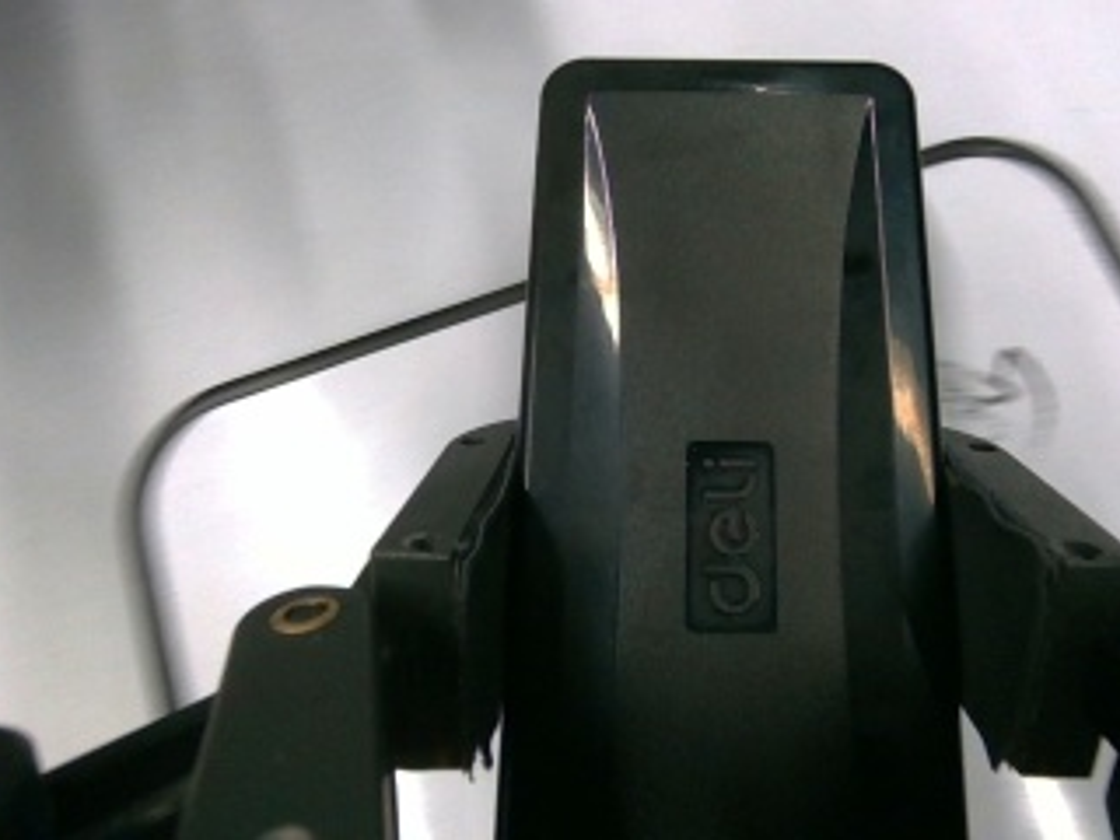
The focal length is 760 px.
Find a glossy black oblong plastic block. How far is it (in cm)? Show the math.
Pixel: (729, 624)
Endpoints: (526, 449), (936, 449)
Size in the image = 936 - 526 = 410 px
Physical size: about 4.3 cm
Depth = focal length * physical size / size in the image = 760 * 4.3 / 410 = 8.0 cm
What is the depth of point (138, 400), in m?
0.122
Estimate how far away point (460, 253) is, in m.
0.129
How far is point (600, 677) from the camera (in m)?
0.074
